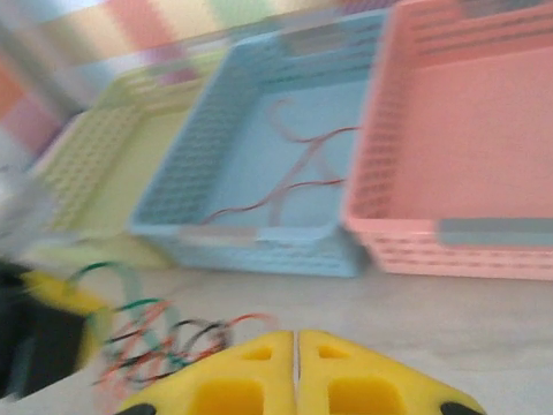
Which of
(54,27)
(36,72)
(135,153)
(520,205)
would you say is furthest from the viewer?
(36,72)

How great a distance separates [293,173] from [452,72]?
206 millimetres

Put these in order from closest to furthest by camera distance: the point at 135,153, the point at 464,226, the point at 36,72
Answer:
the point at 464,226 < the point at 135,153 < the point at 36,72

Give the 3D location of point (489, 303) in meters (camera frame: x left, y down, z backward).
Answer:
(-0.152, 0.069, -0.322)

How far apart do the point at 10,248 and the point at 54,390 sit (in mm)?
273

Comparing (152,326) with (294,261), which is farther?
(152,326)

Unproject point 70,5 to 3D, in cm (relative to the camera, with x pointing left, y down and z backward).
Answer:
(31.6, -31.1, -68.3)

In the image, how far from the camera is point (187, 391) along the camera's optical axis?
69mm

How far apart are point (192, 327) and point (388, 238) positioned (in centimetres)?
20.7

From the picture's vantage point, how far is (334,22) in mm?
495

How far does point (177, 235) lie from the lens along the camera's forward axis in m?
0.378

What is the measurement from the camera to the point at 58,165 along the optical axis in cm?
60.1

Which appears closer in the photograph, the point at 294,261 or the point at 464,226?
the point at 464,226

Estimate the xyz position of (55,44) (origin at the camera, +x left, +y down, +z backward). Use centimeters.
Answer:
(37.9, -28.0, -76.9)

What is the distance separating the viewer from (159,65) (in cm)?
62.6

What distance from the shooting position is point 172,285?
1.534ft

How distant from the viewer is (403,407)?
0.065 m

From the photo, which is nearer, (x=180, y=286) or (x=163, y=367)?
(x=163, y=367)

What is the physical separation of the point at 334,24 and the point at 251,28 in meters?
0.151

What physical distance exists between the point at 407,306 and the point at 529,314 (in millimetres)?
83

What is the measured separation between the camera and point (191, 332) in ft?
1.378

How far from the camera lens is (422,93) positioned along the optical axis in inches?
18.83

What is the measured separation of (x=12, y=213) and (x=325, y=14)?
17.50 inches
